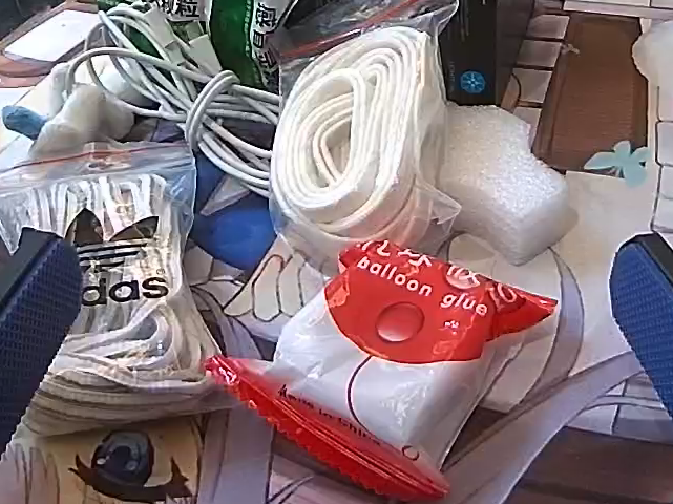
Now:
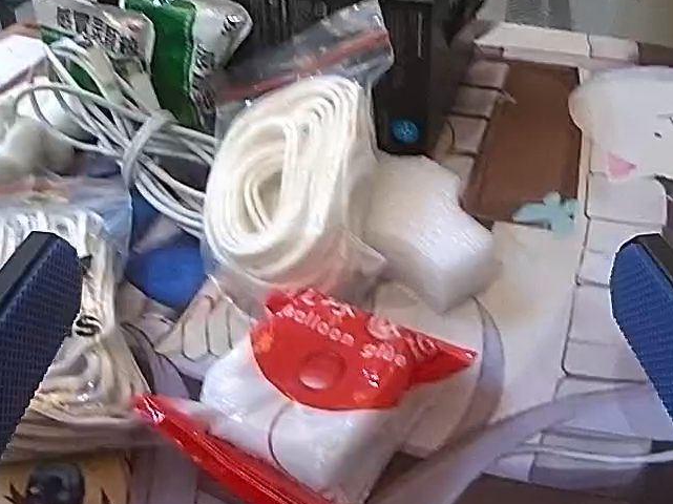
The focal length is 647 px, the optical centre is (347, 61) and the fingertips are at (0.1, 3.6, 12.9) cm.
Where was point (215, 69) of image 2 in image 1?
[277, 27]
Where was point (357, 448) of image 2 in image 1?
[438, 404]
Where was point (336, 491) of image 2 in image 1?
[418, 449]
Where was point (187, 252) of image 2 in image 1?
[254, 212]
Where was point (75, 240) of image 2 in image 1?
[139, 204]
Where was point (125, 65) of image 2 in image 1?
[184, 27]
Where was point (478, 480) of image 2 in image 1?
[560, 434]
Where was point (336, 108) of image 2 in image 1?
[403, 57]
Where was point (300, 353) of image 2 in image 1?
[378, 306]
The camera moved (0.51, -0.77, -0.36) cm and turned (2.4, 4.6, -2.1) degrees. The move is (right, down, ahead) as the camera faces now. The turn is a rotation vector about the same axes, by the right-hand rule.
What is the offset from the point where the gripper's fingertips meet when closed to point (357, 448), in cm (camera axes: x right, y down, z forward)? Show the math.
Match in image 1: (438, 404)
Lens distortion: too large to triangulate
Estimated depth ≈ 12.8 cm
Right of the camera ≈ 0.2 cm
Down from the camera ≈ 8.8 cm
From the fingertips = (right, down, depth) - fingertips = (0.2, 8.8, 12.8) - (0.1, 3.6, 12.9) = (0.1, 5.2, -0.1) cm
Is that point where the fingertips would close? no
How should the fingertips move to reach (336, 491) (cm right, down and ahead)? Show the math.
Match in image 1: (418, 449)
Lens distortion: too large to triangulate
Estimated depth ≈ 12.1 cm
Right of the camera ≈ -0.2 cm
Down from the camera ≈ 9.6 cm
From the fingertips = (right, down, depth) - fingertips = (-0.2, 9.6, 12.1) - (0.1, 3.6, 12.9) = (-0.3, 6.0, -0.8) cm
Is that point where the fingertips would close? no
